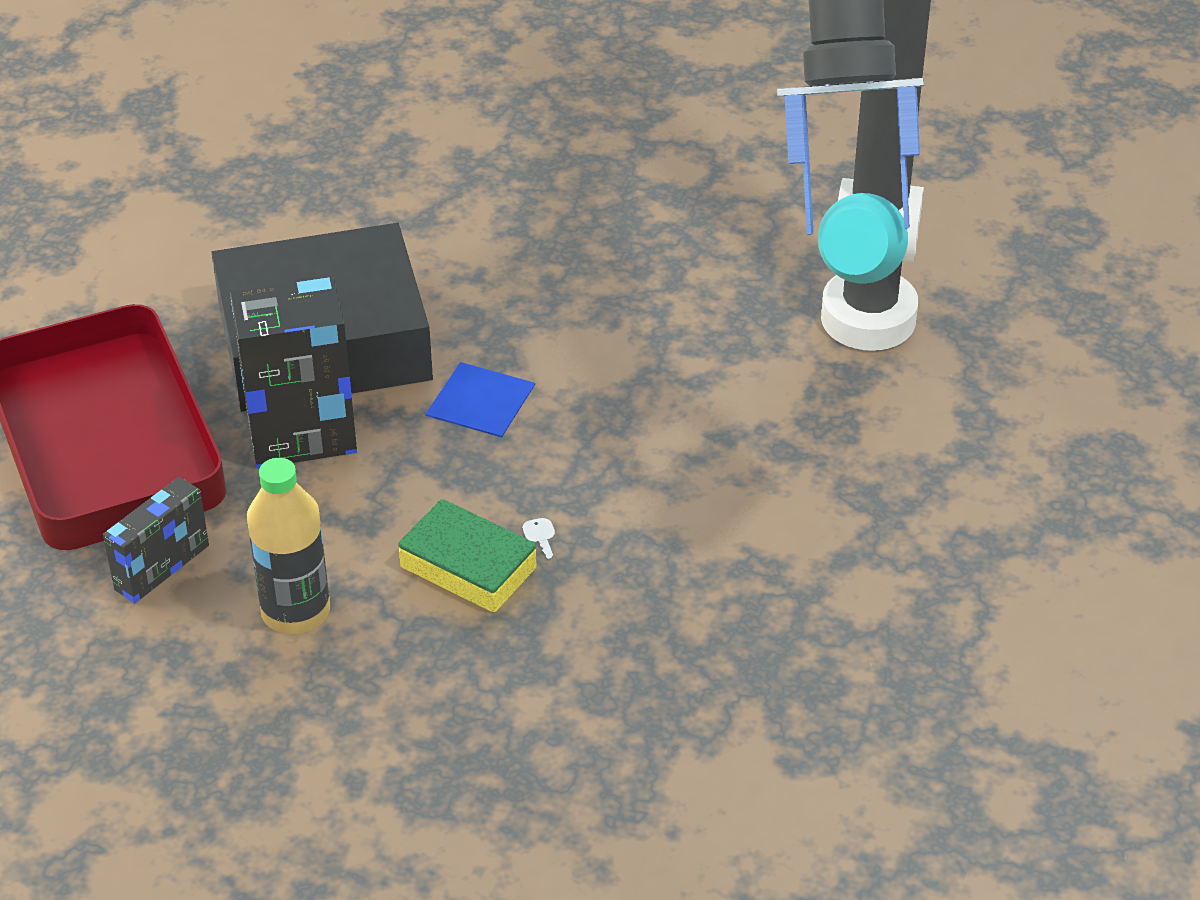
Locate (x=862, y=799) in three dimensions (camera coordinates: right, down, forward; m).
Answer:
(0.215, 0.286, 1.994)

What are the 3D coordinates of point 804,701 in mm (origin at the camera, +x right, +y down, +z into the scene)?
(174, 213, 2068)

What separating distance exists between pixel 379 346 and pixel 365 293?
0.063 meters

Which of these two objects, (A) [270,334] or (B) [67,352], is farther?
(B) [67,352]

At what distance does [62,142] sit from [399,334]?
55.4cm

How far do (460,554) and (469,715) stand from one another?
16.0cm

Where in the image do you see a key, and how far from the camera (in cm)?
[540,534], 220.4 cm

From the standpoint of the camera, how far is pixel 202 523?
2.175m

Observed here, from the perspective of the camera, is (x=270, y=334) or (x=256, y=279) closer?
(x=270, y=334)

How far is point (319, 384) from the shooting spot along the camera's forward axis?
221.5cm

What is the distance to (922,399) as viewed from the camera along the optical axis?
233.6cm

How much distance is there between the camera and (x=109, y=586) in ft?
7.101

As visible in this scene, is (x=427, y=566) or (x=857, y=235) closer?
(x=857, y=235)

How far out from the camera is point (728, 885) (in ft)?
6.341

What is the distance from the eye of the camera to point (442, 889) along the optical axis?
6.334 ft

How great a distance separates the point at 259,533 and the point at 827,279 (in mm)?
707

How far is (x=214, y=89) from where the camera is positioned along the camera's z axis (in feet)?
8.853

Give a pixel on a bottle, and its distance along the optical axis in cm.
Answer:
(287, 551), 205.1 cm

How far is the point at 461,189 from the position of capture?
257.0 centimetres
